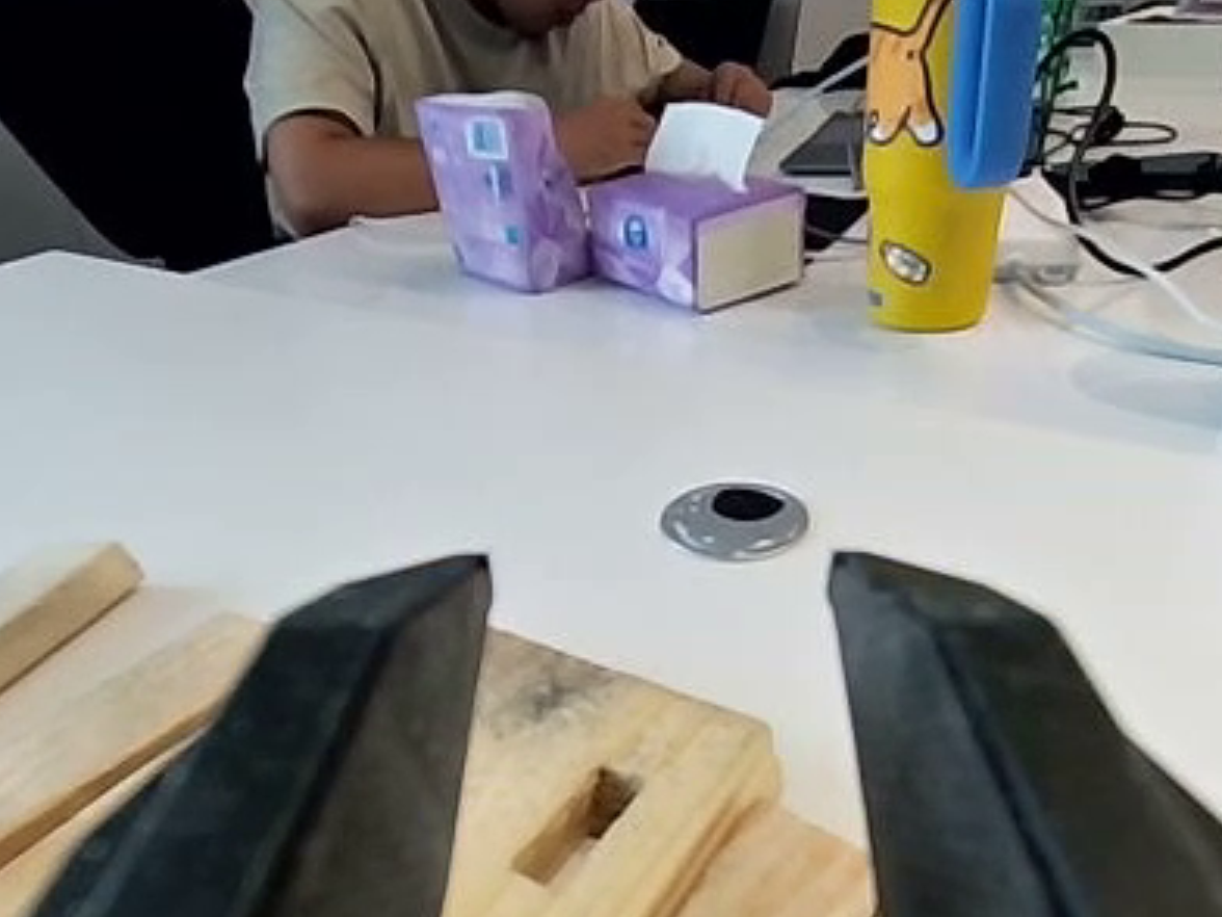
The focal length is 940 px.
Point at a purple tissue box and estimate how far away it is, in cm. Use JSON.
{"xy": [696, 241], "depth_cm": 57.2}
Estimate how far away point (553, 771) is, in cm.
22.6
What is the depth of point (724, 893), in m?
0.199
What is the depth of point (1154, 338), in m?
0.490
